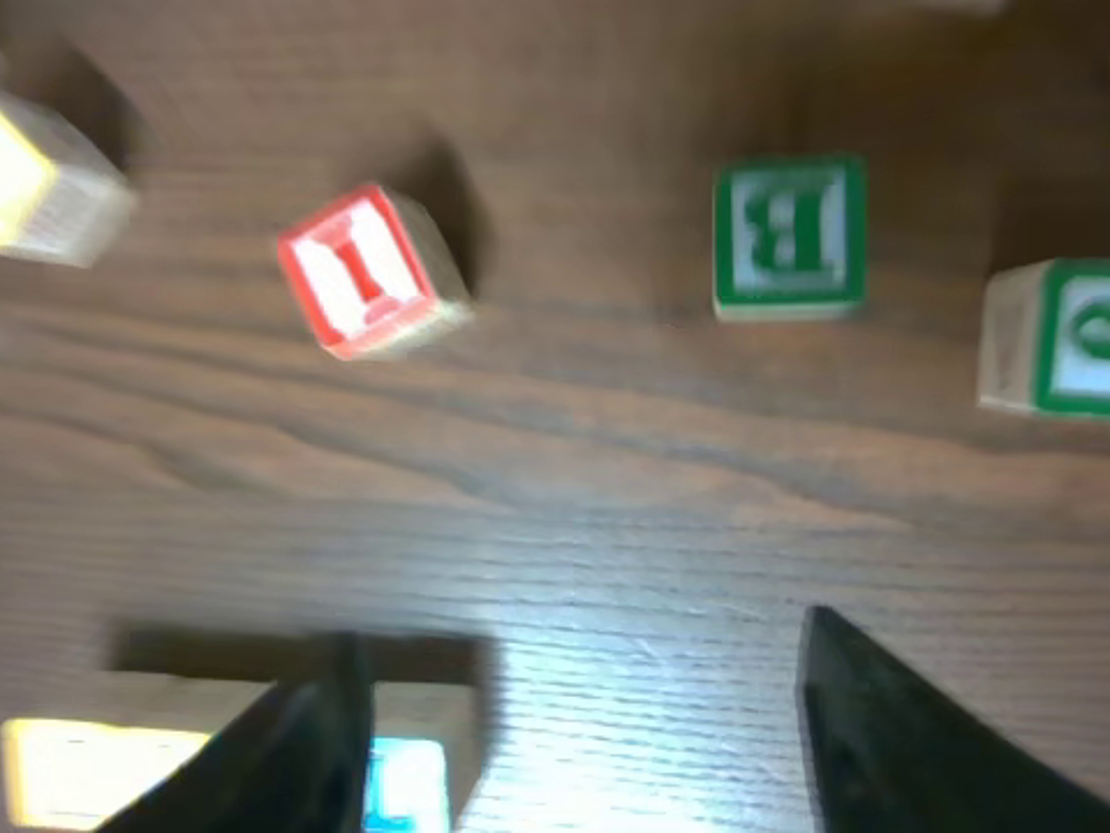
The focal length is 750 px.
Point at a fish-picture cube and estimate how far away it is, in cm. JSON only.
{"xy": [1094, 348], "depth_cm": 14.7}
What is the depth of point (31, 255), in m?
0.223
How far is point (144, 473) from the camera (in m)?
0.221
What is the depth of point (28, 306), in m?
0.224
